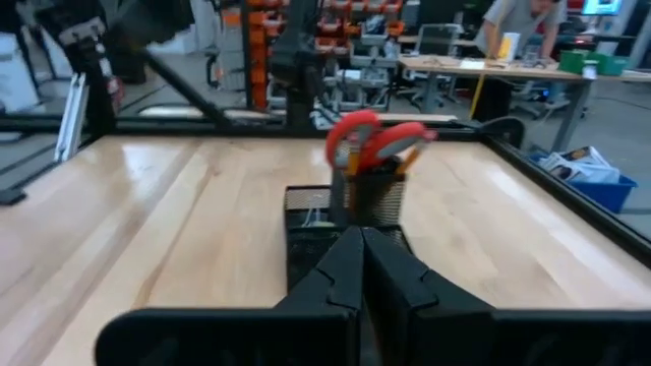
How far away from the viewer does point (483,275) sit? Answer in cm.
31.7 centimetres
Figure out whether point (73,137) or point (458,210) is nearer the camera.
point (458,210)
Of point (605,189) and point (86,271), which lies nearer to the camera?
point (86,271)
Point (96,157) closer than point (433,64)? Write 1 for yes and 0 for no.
1
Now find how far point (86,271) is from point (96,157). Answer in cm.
27.6 centimetres
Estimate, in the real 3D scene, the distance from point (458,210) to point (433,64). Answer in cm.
197.4 centimetres
